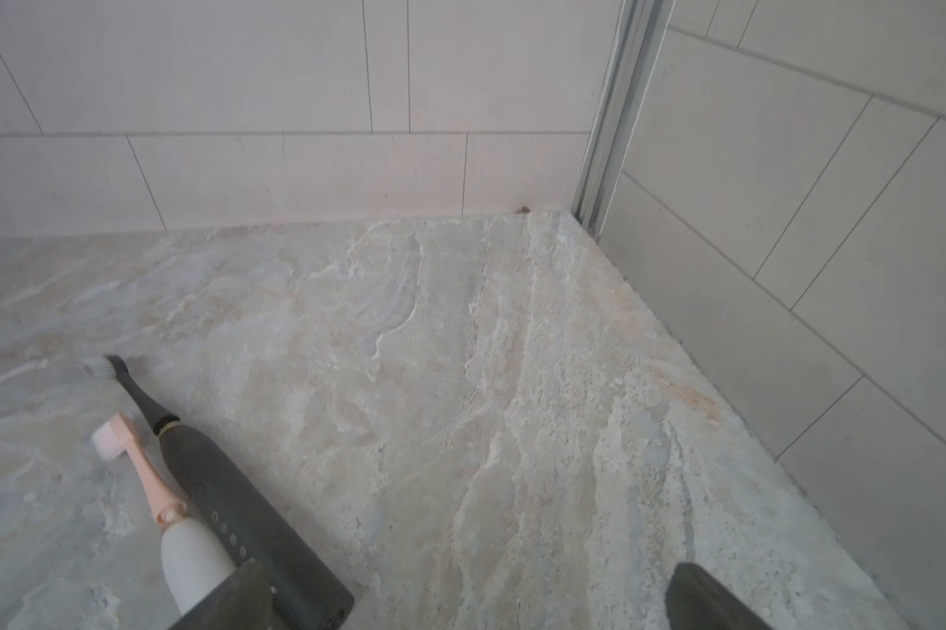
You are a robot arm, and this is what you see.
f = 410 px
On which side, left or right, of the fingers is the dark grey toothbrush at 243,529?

left

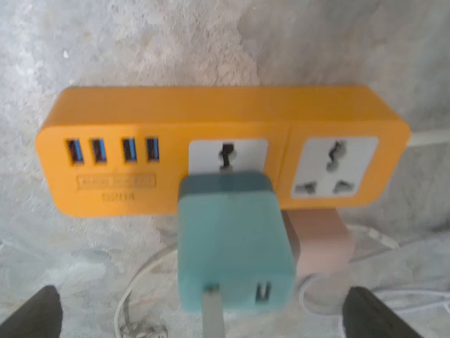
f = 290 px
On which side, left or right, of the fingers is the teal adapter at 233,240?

right

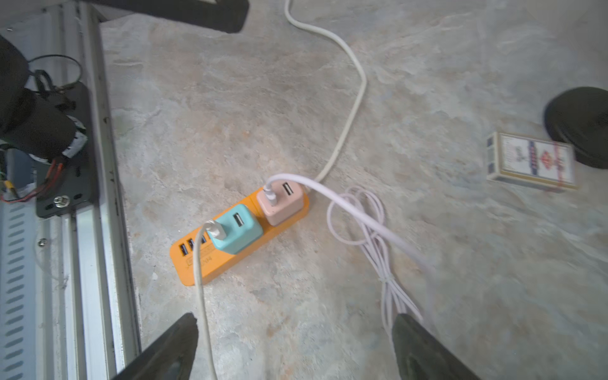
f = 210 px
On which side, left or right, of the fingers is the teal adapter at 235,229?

left

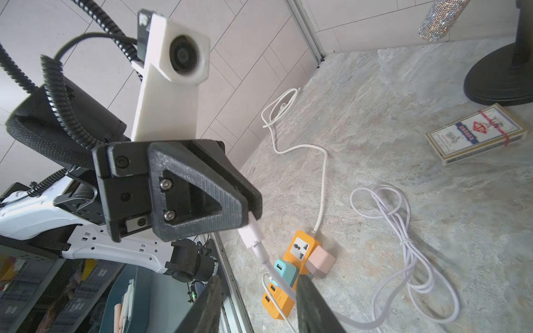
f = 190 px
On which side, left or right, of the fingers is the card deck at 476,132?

right

